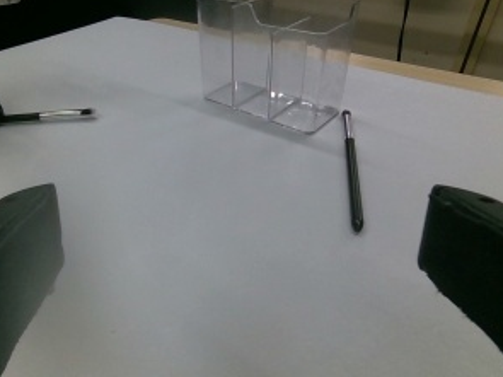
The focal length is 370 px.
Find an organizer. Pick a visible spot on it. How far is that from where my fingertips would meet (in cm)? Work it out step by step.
Where the fingertips would meet: pixel (235, 193), depth ≈ 11.2 cm
Organizer: pixel (275, 31), depth ≈ 28.6 cm
Forward = object depth - fingertip depth = 28.6 - 11.2 = 17.4 cm
Right of the fingertips ≈ 4.5 cm
Down from the fingertips ≈ -11.5 cm
Total distance = sqrt(forward^2 + right^2 + down^2) = sqrt(17.4^2 + 4.5^2 + (-11.5)^2) = 21.3 cm
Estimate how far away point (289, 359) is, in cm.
16.5
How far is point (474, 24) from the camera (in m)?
1.219
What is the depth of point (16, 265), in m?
0.069
